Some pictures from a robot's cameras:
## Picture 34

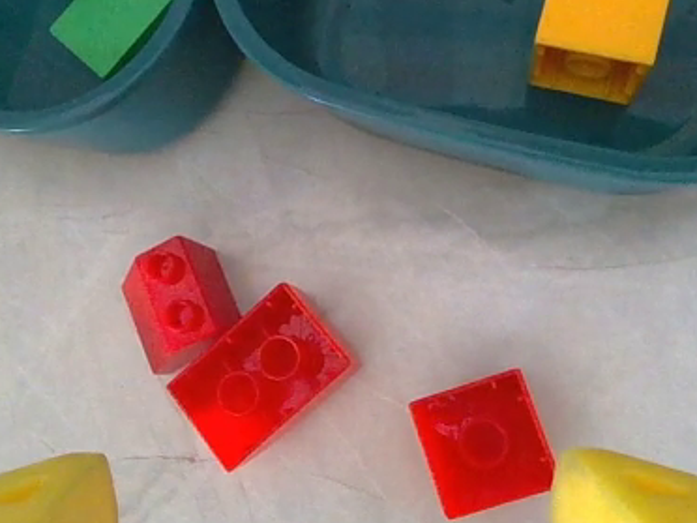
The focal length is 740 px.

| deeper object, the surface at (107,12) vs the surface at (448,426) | the surface at (107,12) |
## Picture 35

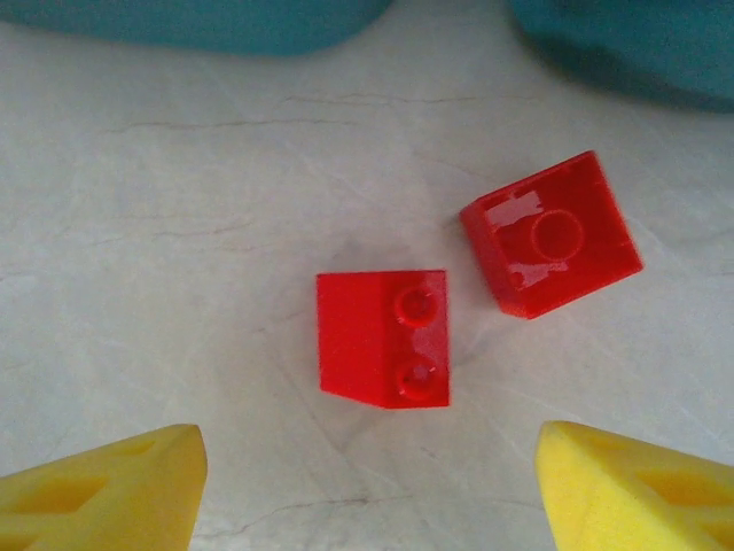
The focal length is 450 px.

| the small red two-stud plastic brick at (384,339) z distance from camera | 101 mm |
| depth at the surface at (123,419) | 130 mm |
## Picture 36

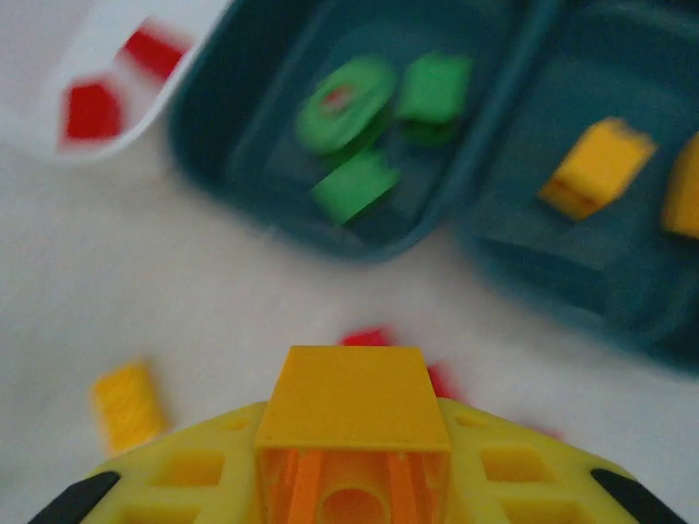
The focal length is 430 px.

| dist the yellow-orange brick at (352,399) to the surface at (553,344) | 217 mm |
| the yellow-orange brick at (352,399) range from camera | 73 mm |
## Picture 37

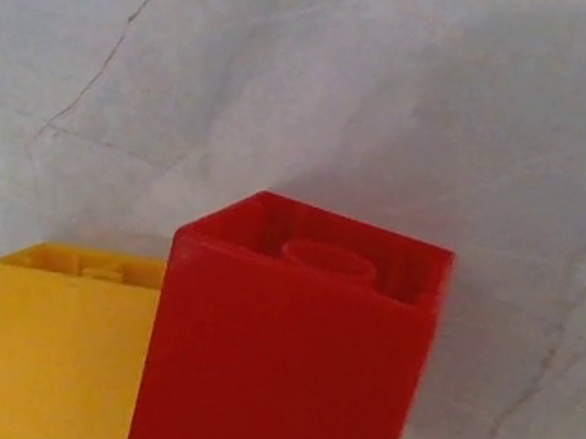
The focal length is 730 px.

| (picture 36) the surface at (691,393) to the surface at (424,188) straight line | 191 mm |
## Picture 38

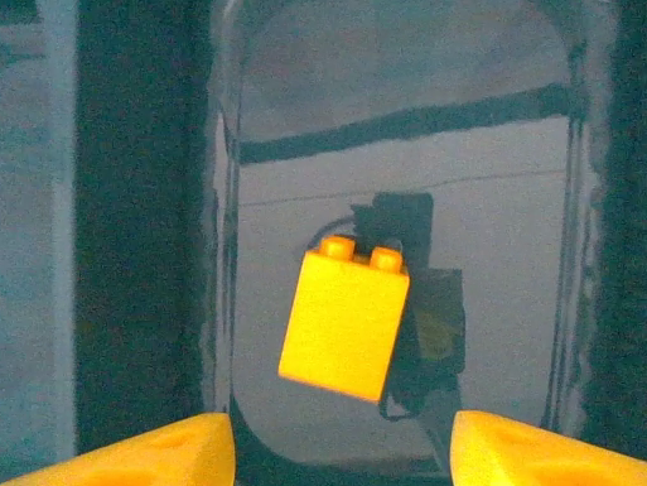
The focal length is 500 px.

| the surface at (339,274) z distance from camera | 146 mm |
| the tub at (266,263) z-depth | 182 mm |
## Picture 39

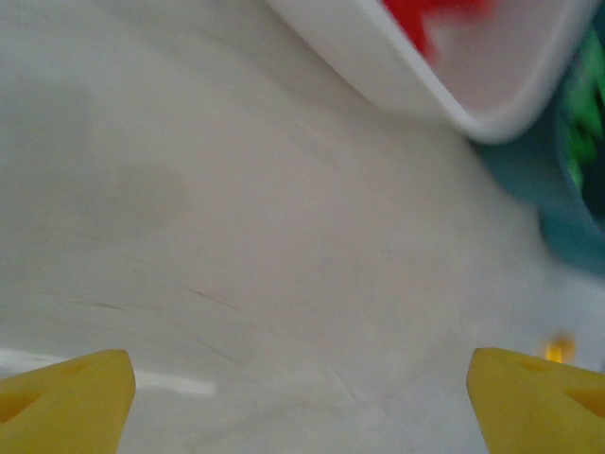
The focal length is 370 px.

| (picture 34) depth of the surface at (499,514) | 218 mm |
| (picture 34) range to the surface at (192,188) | 252 mm |
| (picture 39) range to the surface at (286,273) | 200 mm |
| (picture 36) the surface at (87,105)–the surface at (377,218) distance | 222 mm |
